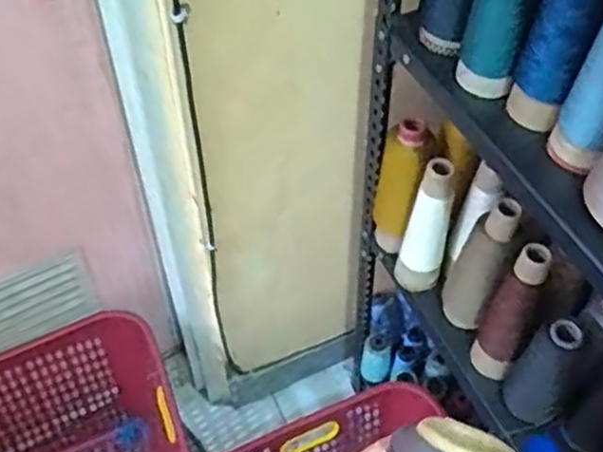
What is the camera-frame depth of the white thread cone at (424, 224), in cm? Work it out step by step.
Edge pixels: (446, 158), (412, 293)
Actual size parallel to the image plane: about 19.0 cm
Size in the image = sqrt((446 - 412)^2 + (293 - 158)^2) = 139 px
Focal length: about 720 px
Distance = focal length * actual size / size in the image = 720 * 19.0 / 139 = 98.4 cm
